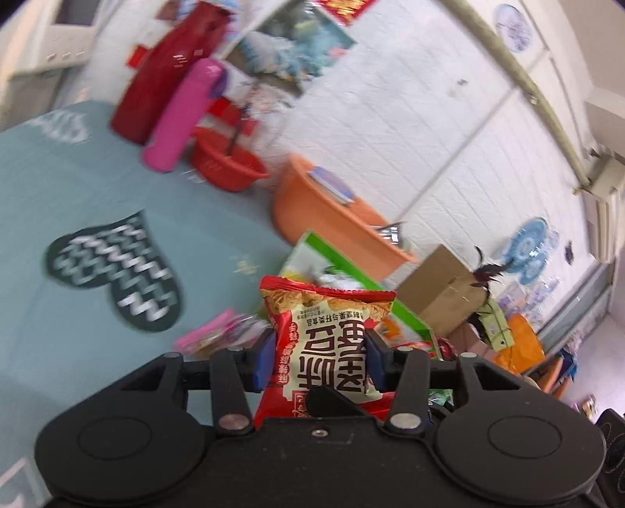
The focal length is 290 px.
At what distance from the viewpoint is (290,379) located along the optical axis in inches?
5.30

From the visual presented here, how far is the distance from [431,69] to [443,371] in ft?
2.447

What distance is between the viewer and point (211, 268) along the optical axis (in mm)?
328

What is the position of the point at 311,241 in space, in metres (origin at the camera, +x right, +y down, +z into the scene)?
(-0.013, -0.039, 0.440)

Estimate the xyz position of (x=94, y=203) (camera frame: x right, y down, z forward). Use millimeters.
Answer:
(-257, -73, 251)

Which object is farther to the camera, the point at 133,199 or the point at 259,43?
the point at 259,43

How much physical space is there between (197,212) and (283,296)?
0.961 feet

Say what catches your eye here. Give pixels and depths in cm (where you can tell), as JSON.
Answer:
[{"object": "red snack packet", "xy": [328, 336], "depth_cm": 14.5}, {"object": "table", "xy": [59, 219]}]

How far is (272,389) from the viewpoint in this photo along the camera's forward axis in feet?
0.436

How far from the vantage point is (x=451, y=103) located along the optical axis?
0.628m

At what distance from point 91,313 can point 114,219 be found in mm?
132

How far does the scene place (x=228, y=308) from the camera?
0.982 ft

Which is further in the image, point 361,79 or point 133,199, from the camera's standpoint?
point 361,79

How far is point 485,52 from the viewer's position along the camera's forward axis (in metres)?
0.536

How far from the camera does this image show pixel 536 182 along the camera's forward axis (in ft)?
2.791

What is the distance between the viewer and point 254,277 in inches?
14.67

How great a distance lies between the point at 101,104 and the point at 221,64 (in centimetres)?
33.0

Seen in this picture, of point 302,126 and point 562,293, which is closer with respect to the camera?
point 302,126
